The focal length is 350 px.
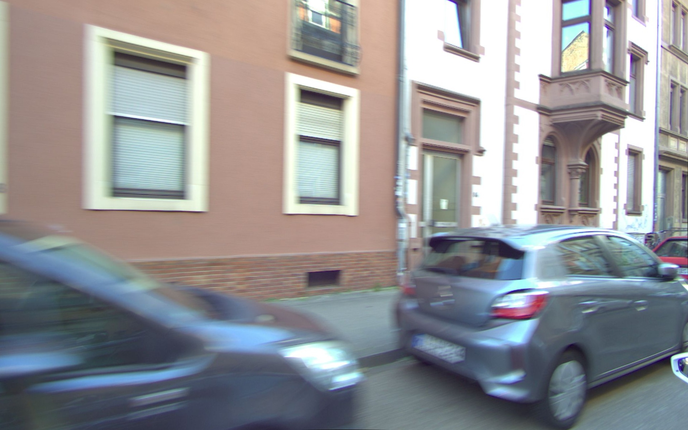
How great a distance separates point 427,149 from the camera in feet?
25.7

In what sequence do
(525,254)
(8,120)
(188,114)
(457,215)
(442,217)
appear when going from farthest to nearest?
(442,217) → (457,215) → (188,114) → (8,120) → (525,254)

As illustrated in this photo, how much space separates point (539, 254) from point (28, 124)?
5.66 metres

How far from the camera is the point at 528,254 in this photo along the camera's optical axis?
2.74 metres

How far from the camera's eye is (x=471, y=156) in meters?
8.29

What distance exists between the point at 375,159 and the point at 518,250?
4.35 metres

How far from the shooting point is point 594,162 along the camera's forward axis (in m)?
11.0

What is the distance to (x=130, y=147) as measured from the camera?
16.4 ft

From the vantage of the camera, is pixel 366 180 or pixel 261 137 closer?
pixel 261 137

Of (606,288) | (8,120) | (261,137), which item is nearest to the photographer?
(606,288)

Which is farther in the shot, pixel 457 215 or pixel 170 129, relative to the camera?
pixel 457 215

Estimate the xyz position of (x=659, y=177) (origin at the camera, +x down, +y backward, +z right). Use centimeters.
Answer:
(-159, -1452, 1287)

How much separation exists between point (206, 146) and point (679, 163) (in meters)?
19.1

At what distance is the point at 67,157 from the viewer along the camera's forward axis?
4.38 meters

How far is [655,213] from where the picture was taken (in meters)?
14.4

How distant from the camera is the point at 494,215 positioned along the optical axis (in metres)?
8.78

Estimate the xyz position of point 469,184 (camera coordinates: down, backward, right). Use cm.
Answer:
(-76, -828, 289)

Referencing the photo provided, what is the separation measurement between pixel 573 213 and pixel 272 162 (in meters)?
9.22

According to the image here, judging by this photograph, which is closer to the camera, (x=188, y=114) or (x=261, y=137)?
(x=188, y=114)

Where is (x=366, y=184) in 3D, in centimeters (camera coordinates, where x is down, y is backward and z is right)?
(-60, -670, 37)

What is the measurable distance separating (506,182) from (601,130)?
3.67m

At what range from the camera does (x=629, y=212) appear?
41.6 ft

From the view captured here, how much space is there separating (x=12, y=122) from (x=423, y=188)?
6.73 m
